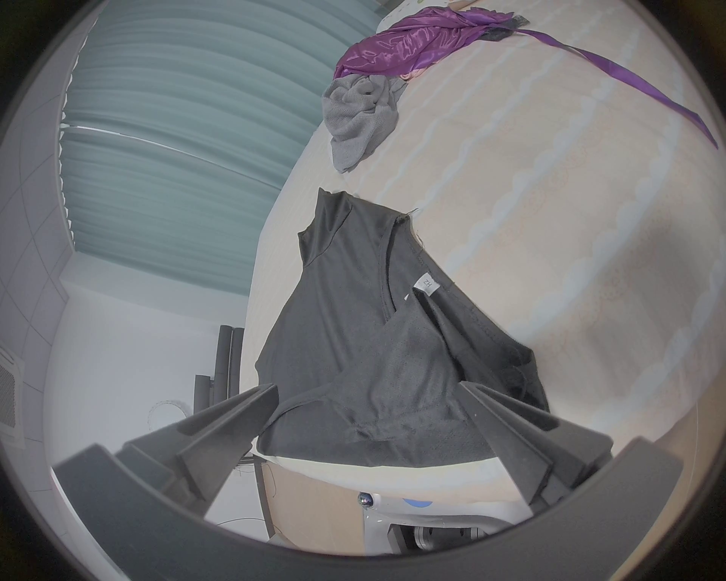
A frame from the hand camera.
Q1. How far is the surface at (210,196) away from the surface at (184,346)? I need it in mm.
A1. 1676 mm

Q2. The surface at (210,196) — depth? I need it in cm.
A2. 134.1 cm

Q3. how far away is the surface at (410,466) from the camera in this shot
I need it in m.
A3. 0.123 m

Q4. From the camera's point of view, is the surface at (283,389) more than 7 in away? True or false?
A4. true

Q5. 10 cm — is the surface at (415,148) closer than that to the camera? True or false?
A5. false

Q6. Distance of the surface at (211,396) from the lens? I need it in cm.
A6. 160.8 cm

